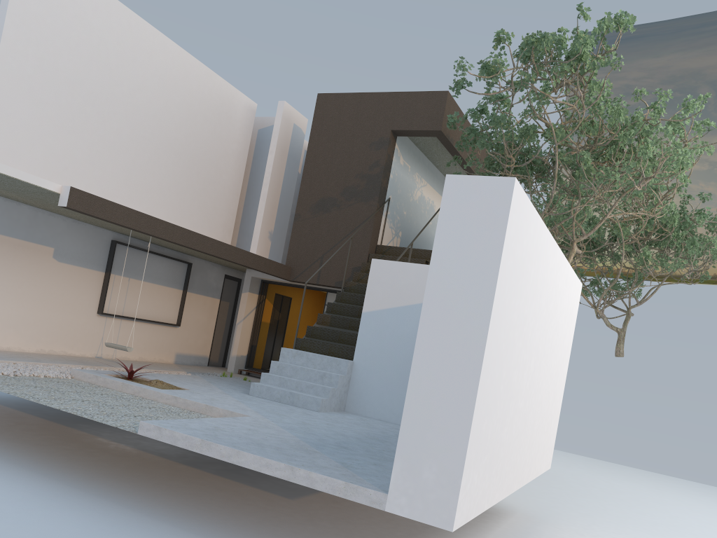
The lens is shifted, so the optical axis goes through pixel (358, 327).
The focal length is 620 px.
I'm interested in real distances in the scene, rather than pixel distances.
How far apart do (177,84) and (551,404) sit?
8822mm

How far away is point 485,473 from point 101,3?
945 cm

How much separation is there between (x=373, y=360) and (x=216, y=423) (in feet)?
11.0

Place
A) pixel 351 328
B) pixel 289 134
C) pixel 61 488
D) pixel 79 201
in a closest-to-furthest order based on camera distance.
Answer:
1. pixel 61 488
2. pixel 79 201
3. pixel 351 328
4. pixel 289 134

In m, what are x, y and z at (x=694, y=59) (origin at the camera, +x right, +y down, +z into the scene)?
(10.90, -8.68, 20.07)

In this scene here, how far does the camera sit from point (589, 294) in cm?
1701

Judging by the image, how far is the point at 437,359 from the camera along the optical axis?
165 inches

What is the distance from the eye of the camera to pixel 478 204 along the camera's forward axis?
417 cm

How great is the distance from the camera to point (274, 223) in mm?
13302

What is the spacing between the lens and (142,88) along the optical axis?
420 inches

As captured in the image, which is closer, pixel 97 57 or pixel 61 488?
pixel 61 488

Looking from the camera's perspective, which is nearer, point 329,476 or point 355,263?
point 329,476

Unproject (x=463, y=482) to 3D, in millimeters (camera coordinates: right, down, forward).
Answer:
(687, 1016, 4057)

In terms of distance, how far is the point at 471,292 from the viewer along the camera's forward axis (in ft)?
13.5

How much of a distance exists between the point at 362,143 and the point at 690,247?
293 inches

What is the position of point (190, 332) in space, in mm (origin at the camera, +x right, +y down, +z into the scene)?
(-3452, 101, 12671)

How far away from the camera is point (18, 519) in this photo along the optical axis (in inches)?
180

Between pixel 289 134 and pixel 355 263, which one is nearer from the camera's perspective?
pixel 355 263

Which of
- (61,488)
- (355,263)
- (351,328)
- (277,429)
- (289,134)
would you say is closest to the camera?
(61,488)

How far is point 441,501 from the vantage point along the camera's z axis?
4.06 m

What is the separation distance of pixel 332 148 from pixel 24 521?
911cm

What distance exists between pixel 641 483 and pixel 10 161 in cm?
1270

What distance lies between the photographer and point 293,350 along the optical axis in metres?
9.19
